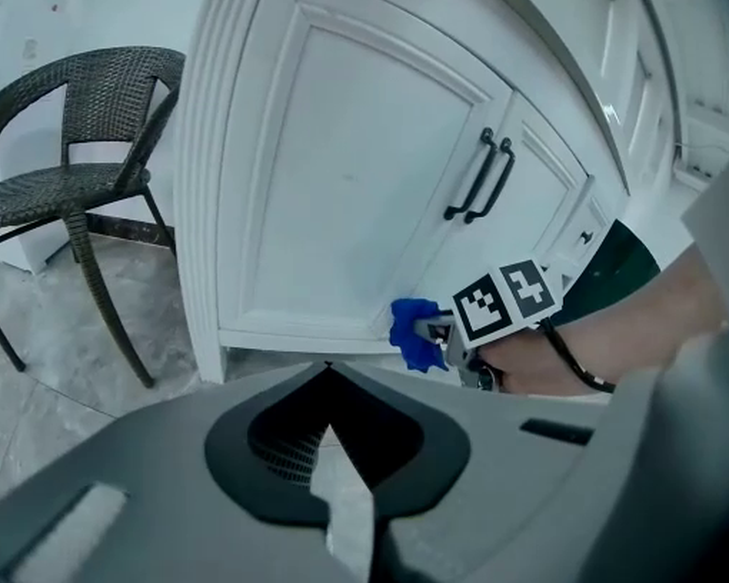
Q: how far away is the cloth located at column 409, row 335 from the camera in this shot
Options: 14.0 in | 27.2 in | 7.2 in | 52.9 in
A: 14.0 in
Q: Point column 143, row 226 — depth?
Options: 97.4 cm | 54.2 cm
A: 54.2 cm
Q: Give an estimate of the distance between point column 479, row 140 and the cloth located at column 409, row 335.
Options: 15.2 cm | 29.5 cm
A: 29.5 cm
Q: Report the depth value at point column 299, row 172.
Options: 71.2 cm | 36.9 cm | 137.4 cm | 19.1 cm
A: 19.1 cm
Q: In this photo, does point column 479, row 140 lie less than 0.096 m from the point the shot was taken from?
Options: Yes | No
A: No
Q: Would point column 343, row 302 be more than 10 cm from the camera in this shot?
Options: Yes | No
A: Yes
